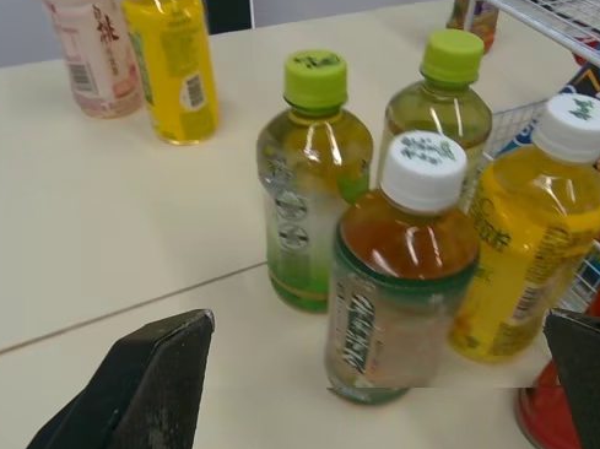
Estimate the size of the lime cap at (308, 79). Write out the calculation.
True size: about 2.8 cm
Opposite edges: (285, 79), (346, 79)
Size in the image = 346 - 285 = 61 px
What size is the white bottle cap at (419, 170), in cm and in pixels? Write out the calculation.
True size: about 2.9 cm
Opposite edges: (386, 162), (463, 181)
Size in the image = sqrt((463 - 386)^2 + (181 - 162)^2) = 79 px
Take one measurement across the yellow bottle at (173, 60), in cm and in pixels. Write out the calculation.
True size: about 5.6 cm
Opposite edges: (140, 69), (209, 51)
Size in the image = sqrt((209 - 140)^2 + (69 - 51)^2) = 71 px
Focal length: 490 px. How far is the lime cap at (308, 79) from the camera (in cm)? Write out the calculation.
Distance = focal length * true size / size in the image = 490 * 2.8 / 61 = 22.5 cm
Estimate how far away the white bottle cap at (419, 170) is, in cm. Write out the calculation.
Distance = focal length * true size / size in the image = 490 * 2.9 / 79 = 18.0 cm
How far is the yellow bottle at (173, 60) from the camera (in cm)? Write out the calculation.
Distance = focal length * true size / size in the image = 490 * 5.6 / 71 = 38.6 cm
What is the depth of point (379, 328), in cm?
21.7
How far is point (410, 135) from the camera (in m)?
0.19
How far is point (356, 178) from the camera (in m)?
0.25
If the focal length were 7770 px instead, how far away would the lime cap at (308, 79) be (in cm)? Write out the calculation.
Distance = focal length * true size / size in the image = 7770 * 2.8 / 61 = 356.7 cm
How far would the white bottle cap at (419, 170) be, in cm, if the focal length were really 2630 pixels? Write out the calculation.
Distance = focal length * true size / size in the image = 2630 * 2.9 / 79 = 96.5 cm
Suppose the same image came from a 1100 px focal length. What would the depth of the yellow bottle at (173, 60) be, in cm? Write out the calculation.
Distance = focal length * true size / size in the image = 1100 * 5.6 / 71 = 86.8 cm
